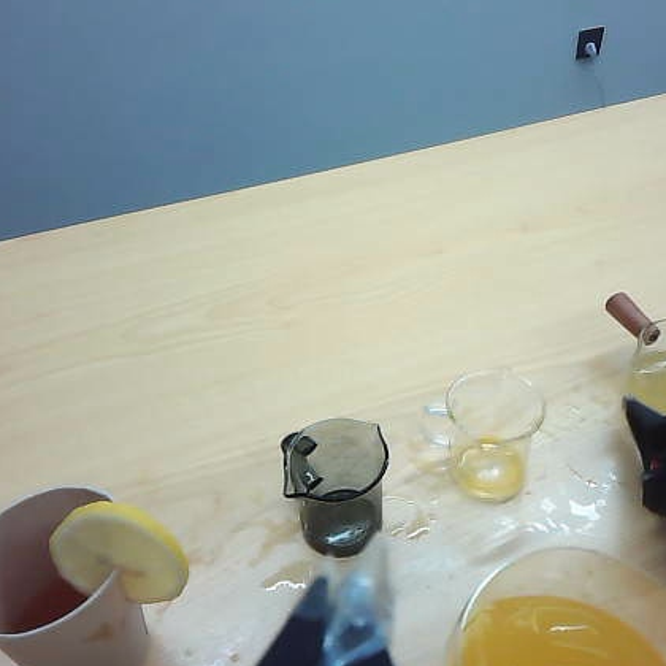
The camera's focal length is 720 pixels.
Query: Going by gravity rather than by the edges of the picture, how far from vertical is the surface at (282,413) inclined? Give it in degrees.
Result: roughly 90°
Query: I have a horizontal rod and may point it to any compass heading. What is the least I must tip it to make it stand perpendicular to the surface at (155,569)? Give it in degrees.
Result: roughly 6°
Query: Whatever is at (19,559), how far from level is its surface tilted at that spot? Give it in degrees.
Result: roughly 81°
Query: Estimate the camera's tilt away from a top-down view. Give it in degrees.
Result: roughly 49°
